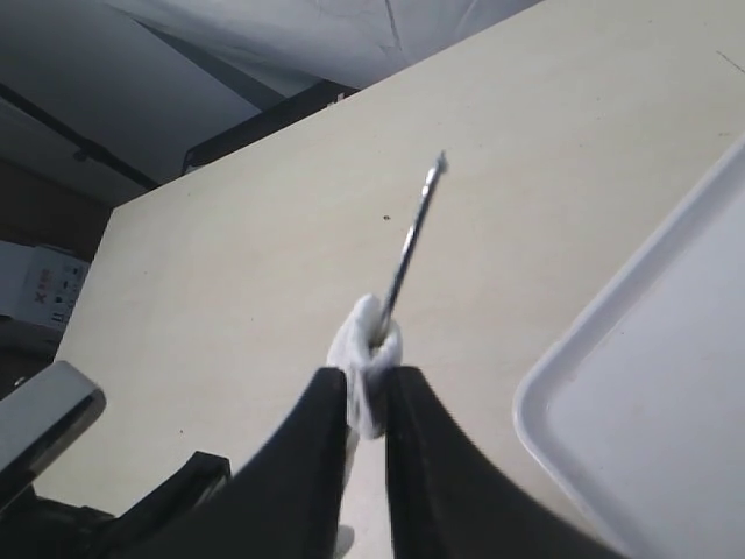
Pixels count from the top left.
Which thirds line could the white tray seen at <630, 412> reach without crossing the centre of the frame: left or right?
right

To slide the white tray seen at <630, 412> away from the centre of the photo, which side of it should I push, left or right?
left

